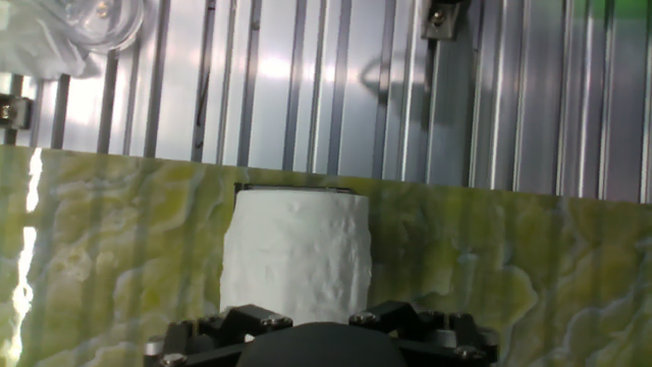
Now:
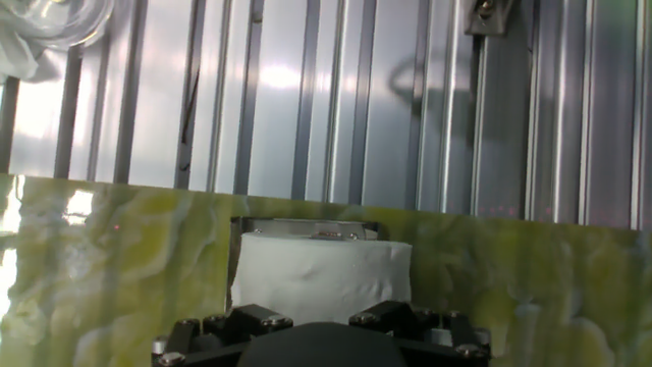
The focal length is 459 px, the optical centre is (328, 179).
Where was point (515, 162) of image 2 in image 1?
[461, 142]
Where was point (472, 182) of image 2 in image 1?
[426, 158]
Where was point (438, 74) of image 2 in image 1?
[400, 71]
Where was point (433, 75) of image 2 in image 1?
[395, 72]
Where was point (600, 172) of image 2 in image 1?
[529, 150]
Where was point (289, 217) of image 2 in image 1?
[281, 184]
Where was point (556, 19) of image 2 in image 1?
[496, 26]
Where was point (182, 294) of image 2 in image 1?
[197, 243]
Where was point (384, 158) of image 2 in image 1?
[356, 138]
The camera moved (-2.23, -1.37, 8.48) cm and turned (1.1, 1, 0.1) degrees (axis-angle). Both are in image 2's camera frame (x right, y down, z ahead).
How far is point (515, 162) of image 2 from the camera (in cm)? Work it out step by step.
Same point in image 1: (461, 142)
Lens distortion: small
With the camera's turn undone = (461, 142) rotated by (-1.1, -1, -0.1) degrees = (452, 151)
Shift in x = 452 - 515 = -63 px
Pixels from centre = 452 - 328 = 124 px
Depth = (focal length * move right - pixels from centre * move ahead) / shift = (459 * (-2.23) - 124 * 8.48) / (-63) = (-1023.57 - 1051.52) / (-63) = -2075.09 / (-63) = 32.9 cm
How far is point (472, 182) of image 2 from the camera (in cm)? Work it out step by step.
Same point in image 1: (426, 158)
Lens distortion: small
With the camera's turn undone = (426, 158) rotated by (-1.1, -1, -0.1) degrees = (418, 167)
Shift in x = 418 - 472 = -54 px
Pixels from centre = 418 - 328 = 90 px
Depth = (focal length * move right - pixels from centre * move ahead) / shift = (459 * (-2.23) - 90 * 8.48) / (-54) = (-1023.57 - 763.2) / (-54) = -1786.77 / (-54) = 33.1 cm
